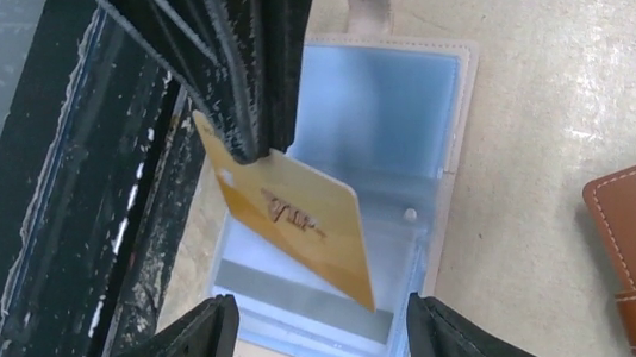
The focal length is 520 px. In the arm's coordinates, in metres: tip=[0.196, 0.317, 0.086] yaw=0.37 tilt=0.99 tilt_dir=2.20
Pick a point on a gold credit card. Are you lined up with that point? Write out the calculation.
Gold credit card: pixel (303, 220)
Going straight down, the gripper lands at: (347, 286)
Gap right in the image ~ -0.011 m
Gap up in the image ~ 0.020 m
Image right, in the arm's axes = (cos(yaw), sin(yaw)) = (cos(0.37), sin(0.37)) = (0.932, 0.362)
Image up, in the arm's axes = (-sin(yaw), cos(yaw)) = (-0.362, 0.932)
Move = gap right * image right + gap up * image up = -0.011 * (0.932, 0.362) + 0.020 * (-0.362, 0.932) = (-0.017, 0.015) m
Target = tip + move = (0.196, 0.317) + (-0.017, 0.015) = (0.179, 0.332) m
Distance to move = sqrt((-0.017)**2 + 0.015**2) = 0.023 m
Lined up (within 0.02 m)? 0.023 >= 0.02, so no
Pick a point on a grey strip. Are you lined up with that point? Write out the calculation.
Grey strip: pixel (309, 304)
Going straight down, the gripper lands at: (347, 286)
Gap right in the image ~ -0.033 m
Gap up in the image ~ -0.010 m
Image right, in the arm's axes = (cos(yaw), sin(yaw)) = (cos(0.37), sin(0.37)) = (0.932, 0.362)
Image up, in the arm's axes = (-sin(yaw), cos(yaw)) = (-0.362, 0.932)
Move = gap right * image right + gap up * image up = -0.033 * (0.932, 0.362) + (-0.010) * (-0.362, 0.932) = (-0.027, -0.021) m
Target = tip + move = (0.196, 0.317) + (-0.027, -0.021) = (0.169, 0.296) m
Distance to move = sqrt((-0.027)**2 + (-0.021)**2) = 0.034 m
Lined up (within 0.02 m)? 0.034 >= 0.02, so no
